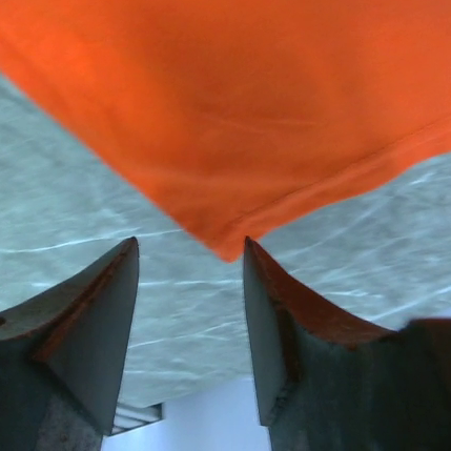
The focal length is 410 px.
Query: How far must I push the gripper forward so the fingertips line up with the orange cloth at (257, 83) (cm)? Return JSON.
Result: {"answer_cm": 3.3}
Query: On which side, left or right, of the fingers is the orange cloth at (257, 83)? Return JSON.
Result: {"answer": "right"}
